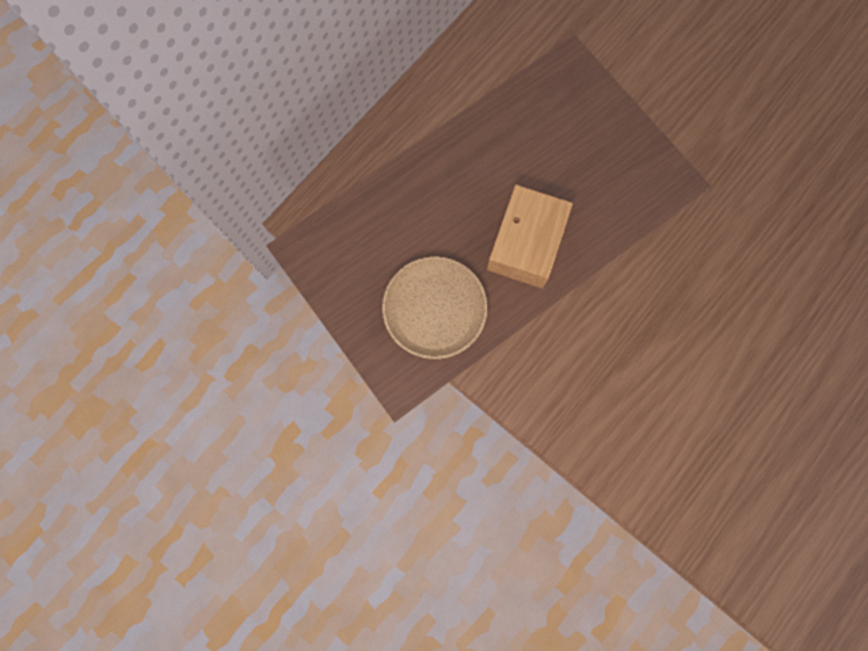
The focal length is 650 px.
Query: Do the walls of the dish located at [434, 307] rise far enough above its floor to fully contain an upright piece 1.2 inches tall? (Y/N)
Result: N
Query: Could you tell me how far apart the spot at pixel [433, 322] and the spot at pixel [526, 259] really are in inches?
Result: 4.8
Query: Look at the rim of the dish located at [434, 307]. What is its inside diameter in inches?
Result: 4.2
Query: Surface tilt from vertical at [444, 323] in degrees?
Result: 90
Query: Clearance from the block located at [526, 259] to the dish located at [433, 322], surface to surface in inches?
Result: 0.8
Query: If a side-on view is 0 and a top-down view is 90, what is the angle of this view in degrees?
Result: 78
